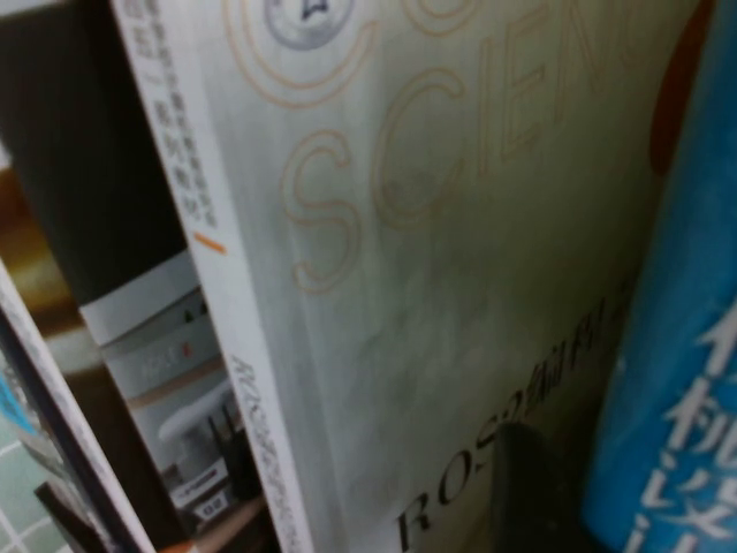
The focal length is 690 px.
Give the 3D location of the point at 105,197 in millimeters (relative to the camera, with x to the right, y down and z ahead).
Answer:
(-44, -15, 121)

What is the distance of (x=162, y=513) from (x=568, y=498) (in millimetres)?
103

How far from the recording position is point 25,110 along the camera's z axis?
0.107 meters

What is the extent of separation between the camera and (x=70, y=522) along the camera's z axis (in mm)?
193

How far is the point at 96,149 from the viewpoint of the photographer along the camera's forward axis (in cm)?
11.7

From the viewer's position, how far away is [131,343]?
0.135 meters

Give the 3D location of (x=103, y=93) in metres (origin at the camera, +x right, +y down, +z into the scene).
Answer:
(-0.042, -0.031, 0.114)

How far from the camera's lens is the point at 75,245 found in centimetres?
12.0

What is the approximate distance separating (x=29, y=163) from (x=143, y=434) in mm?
62

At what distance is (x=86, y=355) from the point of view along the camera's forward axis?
13.0 cm

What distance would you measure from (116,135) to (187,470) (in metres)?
0.079

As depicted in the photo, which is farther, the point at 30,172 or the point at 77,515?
the point at 77,515

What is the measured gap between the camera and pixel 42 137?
110mm

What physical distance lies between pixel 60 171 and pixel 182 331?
42 millimetres

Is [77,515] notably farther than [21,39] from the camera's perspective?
Yes

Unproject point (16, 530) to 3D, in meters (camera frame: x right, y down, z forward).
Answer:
(-0.142, 0.103, 0.292)

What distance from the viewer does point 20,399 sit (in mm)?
152

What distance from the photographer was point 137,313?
0.134 meters

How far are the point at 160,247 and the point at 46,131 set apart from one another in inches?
1.17
